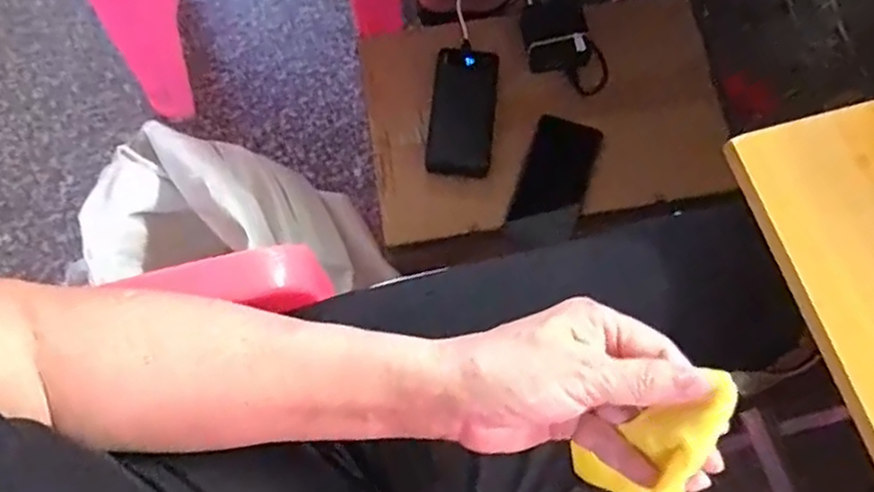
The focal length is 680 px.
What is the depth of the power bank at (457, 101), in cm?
80.1
